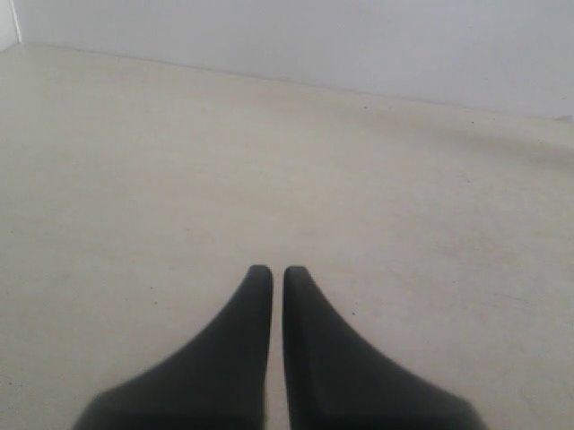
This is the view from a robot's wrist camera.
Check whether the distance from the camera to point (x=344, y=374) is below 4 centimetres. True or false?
False

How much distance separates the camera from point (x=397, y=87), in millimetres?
~629 millimetres

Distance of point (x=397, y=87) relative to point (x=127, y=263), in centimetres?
~45.3 centimetres

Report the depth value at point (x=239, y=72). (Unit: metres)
~0.642 metres

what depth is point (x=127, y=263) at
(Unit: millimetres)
~336 millimetres

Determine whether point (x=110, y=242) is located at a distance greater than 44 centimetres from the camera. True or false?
False

